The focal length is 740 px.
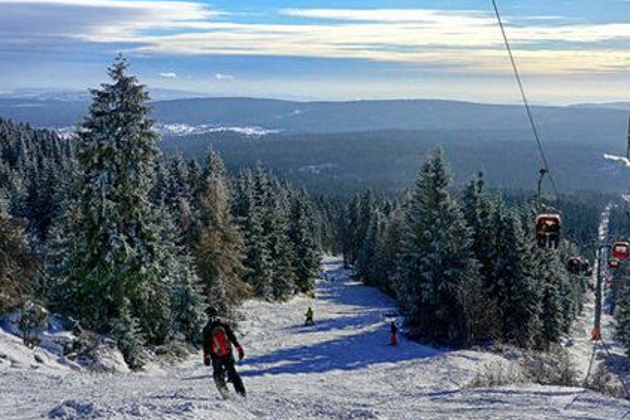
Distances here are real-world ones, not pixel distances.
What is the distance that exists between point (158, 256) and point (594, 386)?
18.3 m

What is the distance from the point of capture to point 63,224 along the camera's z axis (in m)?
40.8

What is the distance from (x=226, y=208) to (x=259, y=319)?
7.52 meters

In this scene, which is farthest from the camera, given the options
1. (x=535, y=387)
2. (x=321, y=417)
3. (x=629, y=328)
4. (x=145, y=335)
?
(x=629, y=328)

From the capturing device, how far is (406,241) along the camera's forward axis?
146ft

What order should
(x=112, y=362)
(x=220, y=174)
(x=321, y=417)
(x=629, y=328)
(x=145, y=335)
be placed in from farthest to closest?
(x=220, y=174), (x=629, y=328), (x=145, y=335), (x=112, y=362), (x=321, y=417)

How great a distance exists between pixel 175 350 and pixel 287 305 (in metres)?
23.1

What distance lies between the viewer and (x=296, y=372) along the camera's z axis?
100 feet

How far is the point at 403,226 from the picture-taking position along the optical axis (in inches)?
2113

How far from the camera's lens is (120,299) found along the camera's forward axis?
30.0m

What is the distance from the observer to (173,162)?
80.7m

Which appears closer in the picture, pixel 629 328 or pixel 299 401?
pixel 299 401

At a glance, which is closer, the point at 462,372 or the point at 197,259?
the point at 462,372

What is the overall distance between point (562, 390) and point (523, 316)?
23.6 meters

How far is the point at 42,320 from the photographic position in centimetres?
2641

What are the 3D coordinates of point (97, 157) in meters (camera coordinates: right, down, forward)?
(-8.35, -2.10, 29.70)

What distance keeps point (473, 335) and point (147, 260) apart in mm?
18315

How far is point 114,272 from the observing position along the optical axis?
29.5 meters

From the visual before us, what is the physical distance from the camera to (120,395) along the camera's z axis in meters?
14.0

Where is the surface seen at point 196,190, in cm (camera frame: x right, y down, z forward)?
(-1025, -183, 6656)

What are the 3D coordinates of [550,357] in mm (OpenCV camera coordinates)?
(9850, 6143, 30412)

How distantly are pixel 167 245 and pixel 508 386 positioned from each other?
2115 cm

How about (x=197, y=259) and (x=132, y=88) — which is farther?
(x=197, y=259)
